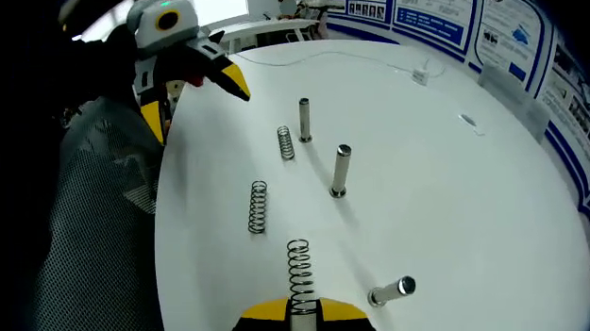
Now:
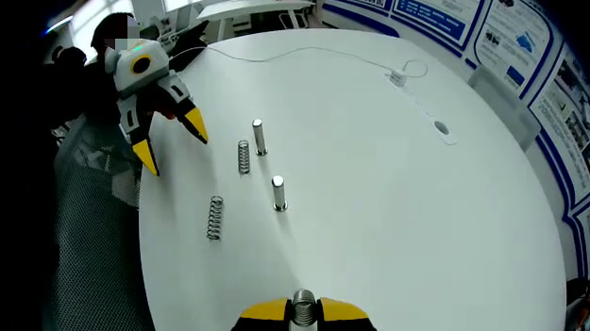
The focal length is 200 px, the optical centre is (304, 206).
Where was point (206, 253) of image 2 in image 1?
[246, 250]
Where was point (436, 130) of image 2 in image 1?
[465, 122]
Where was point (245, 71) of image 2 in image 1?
[270, 72]
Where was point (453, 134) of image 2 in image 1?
[480, 126]
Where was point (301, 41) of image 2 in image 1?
[319, 48]
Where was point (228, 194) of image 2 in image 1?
[272, 182]
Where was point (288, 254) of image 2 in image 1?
[353, 245]
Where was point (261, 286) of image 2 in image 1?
[324, 287]
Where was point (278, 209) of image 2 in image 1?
[335, 195]
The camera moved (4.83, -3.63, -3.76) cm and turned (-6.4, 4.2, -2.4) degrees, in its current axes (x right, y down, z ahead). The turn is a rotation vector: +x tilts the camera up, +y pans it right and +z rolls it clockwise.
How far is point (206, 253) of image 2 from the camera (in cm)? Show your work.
Match in image 1: (246, 250)
Lens distortion: too large to triangulate
Estimated depth ≈ 21.0 cm
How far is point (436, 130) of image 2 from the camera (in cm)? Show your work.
Match in image 1: (465, 122)
Lens distortion: too large to triangulate
Estimated depth ≈ 33.5 cm
